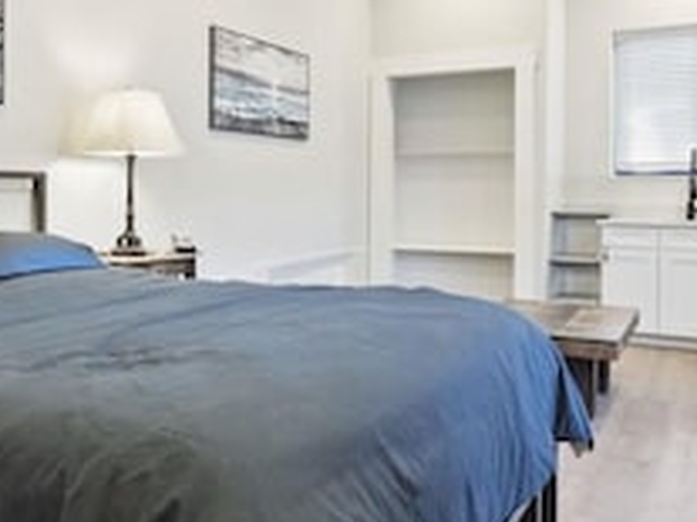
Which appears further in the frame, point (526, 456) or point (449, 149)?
point (449, 149)

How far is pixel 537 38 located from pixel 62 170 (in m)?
3.55

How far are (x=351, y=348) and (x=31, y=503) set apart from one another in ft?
2.13

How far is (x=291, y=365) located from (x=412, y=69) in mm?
4856

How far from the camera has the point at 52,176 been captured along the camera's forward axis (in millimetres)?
3282

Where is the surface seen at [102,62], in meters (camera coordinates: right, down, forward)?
(-1.14, -0.91, 3.52)

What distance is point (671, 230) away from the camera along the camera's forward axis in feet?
17.9

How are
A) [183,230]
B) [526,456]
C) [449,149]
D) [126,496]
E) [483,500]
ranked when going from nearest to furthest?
[126,496] → [483,500] → [526,456] → [183,230] → [449,149]

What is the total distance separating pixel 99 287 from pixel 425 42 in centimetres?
419

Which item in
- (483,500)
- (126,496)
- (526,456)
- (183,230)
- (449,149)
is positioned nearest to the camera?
(126,496)

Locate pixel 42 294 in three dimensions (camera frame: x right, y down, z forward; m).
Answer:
(-0.88, 0.09, 2.21)

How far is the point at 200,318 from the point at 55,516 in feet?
2.75

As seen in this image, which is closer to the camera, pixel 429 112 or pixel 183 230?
pixel 183 230

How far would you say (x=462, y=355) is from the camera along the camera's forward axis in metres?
1.69

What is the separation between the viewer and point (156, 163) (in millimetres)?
3930

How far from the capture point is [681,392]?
446cm

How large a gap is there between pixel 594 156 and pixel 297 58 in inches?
95.1

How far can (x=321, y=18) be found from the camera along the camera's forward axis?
5.46m

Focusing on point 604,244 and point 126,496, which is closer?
point 126,496

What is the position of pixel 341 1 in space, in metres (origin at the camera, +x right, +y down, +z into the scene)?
(-0.08, -1.88, 5.72)

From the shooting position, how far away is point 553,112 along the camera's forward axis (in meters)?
5.82

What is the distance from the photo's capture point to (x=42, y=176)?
315 centimetres

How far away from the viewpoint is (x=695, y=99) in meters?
5.90
